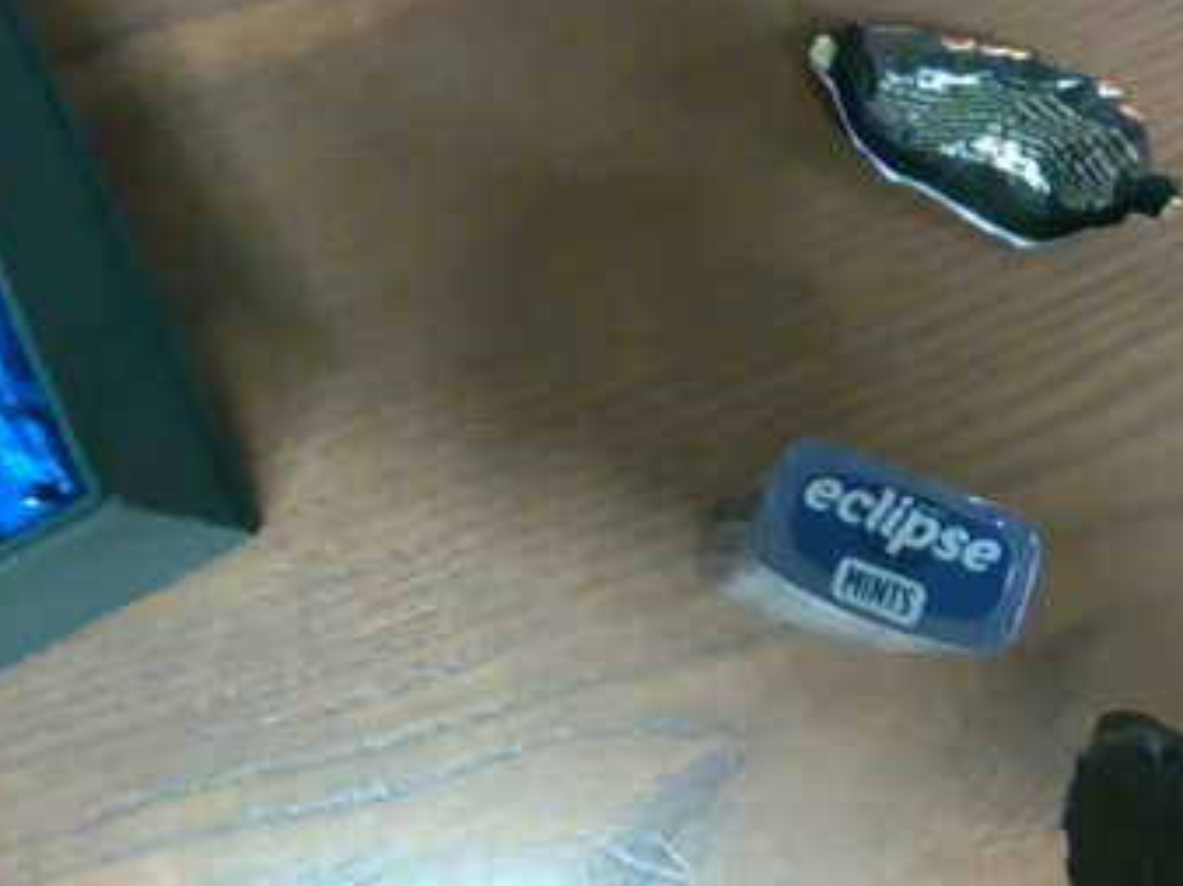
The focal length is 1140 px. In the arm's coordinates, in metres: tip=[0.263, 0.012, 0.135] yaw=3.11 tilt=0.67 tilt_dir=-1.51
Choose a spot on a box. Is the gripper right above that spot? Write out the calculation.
Box: pixel (159, 516)
Going straight down, the gripper lands at: (563, 721)
Gap right in the image ≈ -0.067 m
Gap up in the image ≈ 0.035 m
Image right, in the arm's axes = (cos(yaw), sin(yaw)) = (cos(3.11), sin(3.11)) = (-1.000, 0.032)
Image up, in the arm's axes = (-sin(yaw), cos(yaw)) = (-0.032, -1.000)
Move = gap right · image right + gap up · image up = -0.067 · (-1.000, 0.032) + 0.035 · (-0.032, -1.000) = (0.066, -0.037) m
New position = tip + move = (0.263, 0.012) + (0.066, -0.037) = (0.329, -0.025) m
Length of the move = √(0.066² + (-0.037)²) = 0.076 m
Lined up (within 0.02 m)? 0.076 ≥ 0.02, so no
